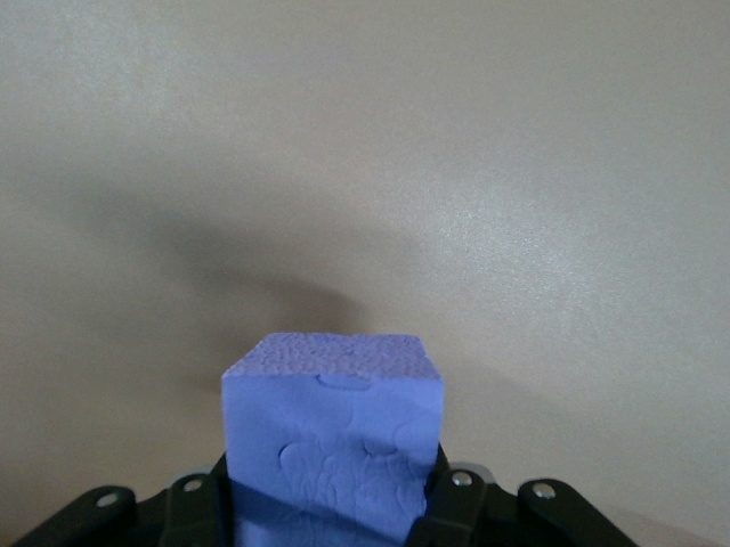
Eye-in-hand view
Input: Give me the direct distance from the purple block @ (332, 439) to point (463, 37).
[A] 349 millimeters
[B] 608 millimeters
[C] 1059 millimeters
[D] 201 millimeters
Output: [D]
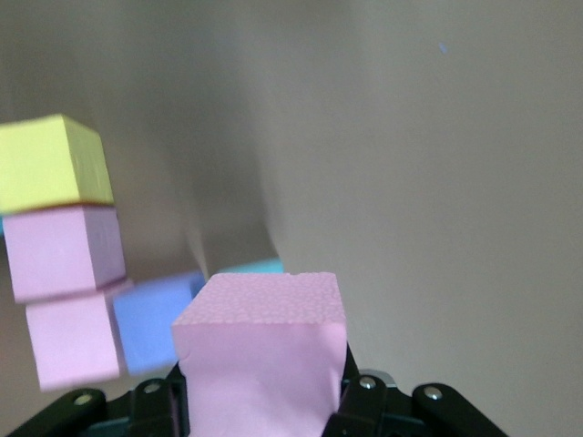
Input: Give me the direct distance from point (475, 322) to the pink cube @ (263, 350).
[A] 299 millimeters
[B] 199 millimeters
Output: [A]
